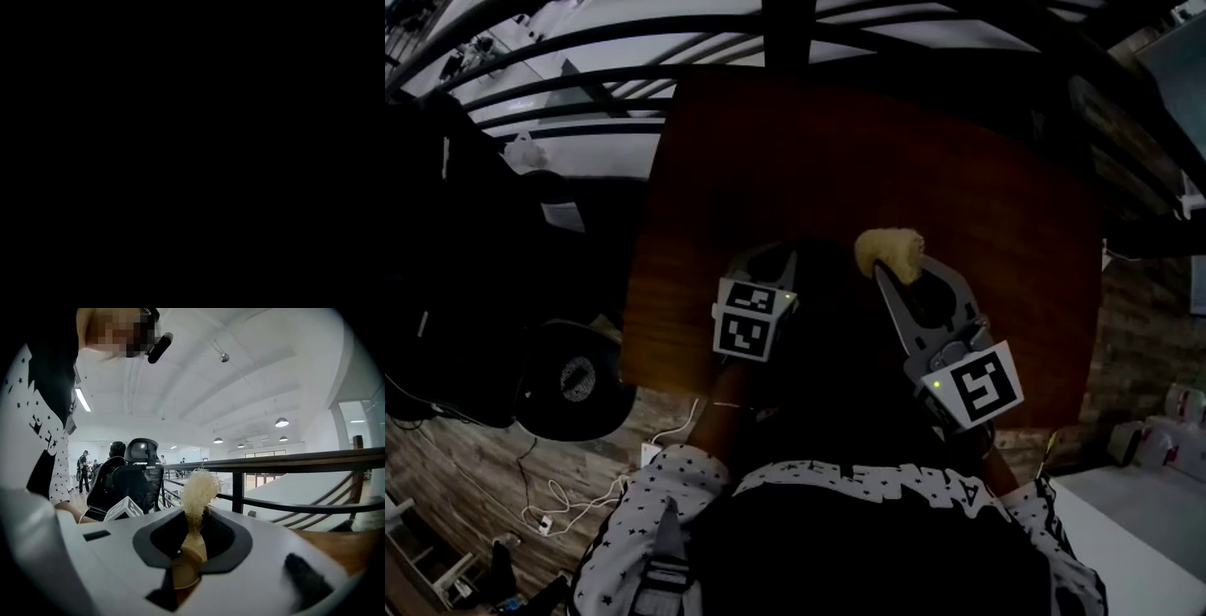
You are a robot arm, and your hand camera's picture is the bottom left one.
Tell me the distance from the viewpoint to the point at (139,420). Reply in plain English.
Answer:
The point at (139,420) has a depth from the camera of 3.73 m.
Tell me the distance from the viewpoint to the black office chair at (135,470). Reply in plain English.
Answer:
The black office chair at (135,470) has a depth from the camera of 0.59 m.
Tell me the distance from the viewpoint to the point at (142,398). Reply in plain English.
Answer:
The point at (142,398) has a depth from the camera of 2.80 m.
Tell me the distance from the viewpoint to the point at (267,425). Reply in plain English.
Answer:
The point at (267,425) has a depth from the camera of 4.63 m.
